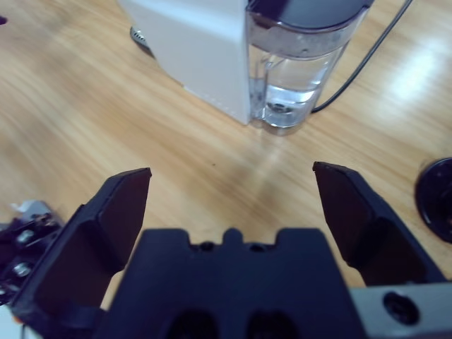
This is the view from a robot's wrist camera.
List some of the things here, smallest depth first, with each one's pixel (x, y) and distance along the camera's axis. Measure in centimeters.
- white coffee machine: [271, 62]; 17.8 cm
- black round object: [433, 186]; 25.3 cm

